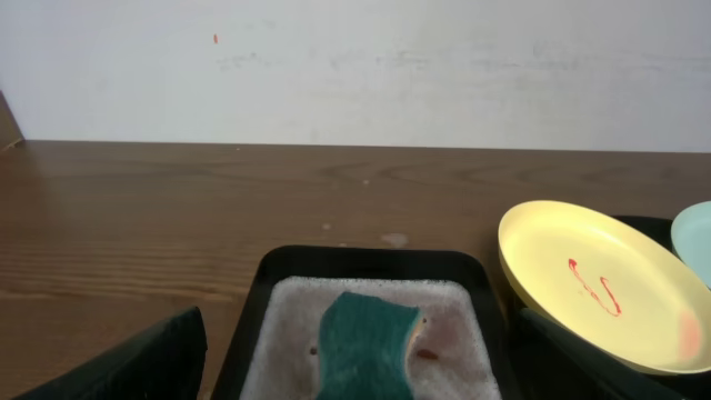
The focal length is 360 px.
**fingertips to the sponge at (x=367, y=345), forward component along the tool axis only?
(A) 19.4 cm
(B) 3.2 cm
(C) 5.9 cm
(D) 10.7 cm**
D

